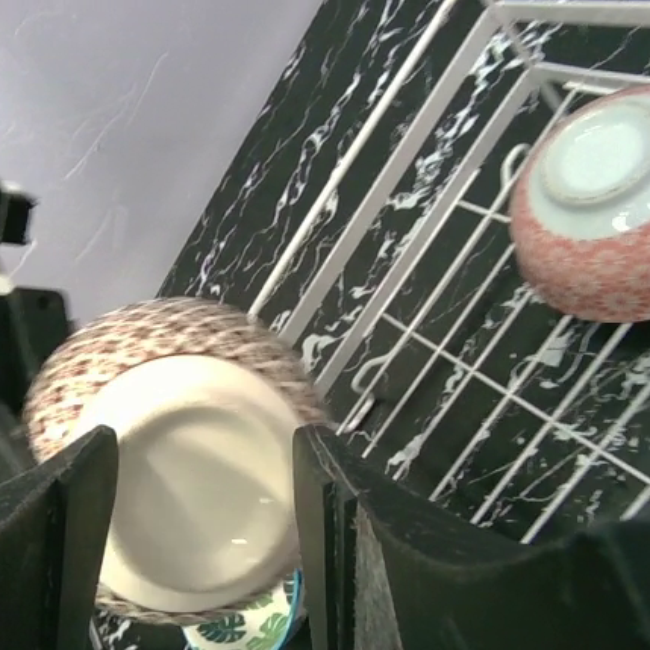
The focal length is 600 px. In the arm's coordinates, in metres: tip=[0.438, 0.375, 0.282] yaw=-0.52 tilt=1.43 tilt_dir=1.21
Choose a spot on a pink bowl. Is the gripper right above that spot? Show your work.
Pink bowl: at (617, 205)
Where the gripper would land: (241, 446)
Gap right in the picture ≈ 0.083 m
Gap up in the picture ≈ 0.121 m
Picture right, in the arm's axes = (cos(yaw), sin(yaw)) = (cos(-0.52), sin(-0.52)) = (0.868, -0.497)
Picture up, in the arm's axes = (-sin(yaw), cos(yaw)) = (0.497, 0.868)
Move = gap right × picture right + gap up × picture up = 0.083 × (0.868, -0.497) + 0.121 × (0.497, 0.868) = (0.132, 0.064) m
Target = tip + move = (0.438, 0.375) + (0.132, 0.064) = (0.570, 0.439) m
Distance to move = √(0.132² + 0.064²) = 0.147 m
Lined up (within 0.02 m)? 0.147 ≥ 0.02, so no
